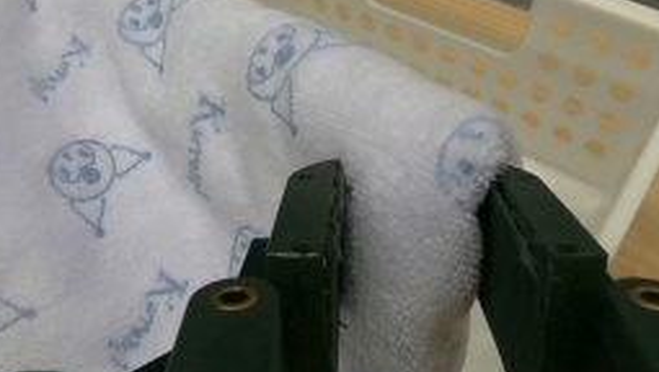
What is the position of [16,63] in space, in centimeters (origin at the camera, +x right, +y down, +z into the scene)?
(-8.7, -3.5, 16.1)

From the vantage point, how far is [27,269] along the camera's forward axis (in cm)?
13.3

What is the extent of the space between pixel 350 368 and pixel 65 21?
0.132m

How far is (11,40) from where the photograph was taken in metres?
0.164

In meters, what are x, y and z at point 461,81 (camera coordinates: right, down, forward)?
(0.060, -0.048, 0.252)

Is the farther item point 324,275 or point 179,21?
point 179,21

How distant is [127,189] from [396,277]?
8.3cm

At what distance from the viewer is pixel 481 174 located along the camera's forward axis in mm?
89

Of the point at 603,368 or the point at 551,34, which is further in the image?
the point at 551,34

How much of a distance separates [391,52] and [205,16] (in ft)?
0.476

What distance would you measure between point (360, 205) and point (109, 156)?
0.086 meters

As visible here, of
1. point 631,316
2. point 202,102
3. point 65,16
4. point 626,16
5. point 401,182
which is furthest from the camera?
point 626,16

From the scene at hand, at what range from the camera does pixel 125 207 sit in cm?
14.3

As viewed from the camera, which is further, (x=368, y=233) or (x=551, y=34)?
(x=551, y=34)

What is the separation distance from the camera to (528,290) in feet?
0.251

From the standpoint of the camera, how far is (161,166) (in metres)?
0.149

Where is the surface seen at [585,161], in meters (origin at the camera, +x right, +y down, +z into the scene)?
(0.110, -0.011, 0.234)

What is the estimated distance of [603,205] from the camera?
0.231 m

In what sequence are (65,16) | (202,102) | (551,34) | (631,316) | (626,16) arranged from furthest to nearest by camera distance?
(551,34) > (626,16) > (65,16) > (202,102) > (631,316)

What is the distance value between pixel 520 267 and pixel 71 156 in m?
0.123

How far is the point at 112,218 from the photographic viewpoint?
0.142m

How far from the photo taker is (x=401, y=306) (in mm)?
94

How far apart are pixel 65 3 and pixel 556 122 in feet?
0.615
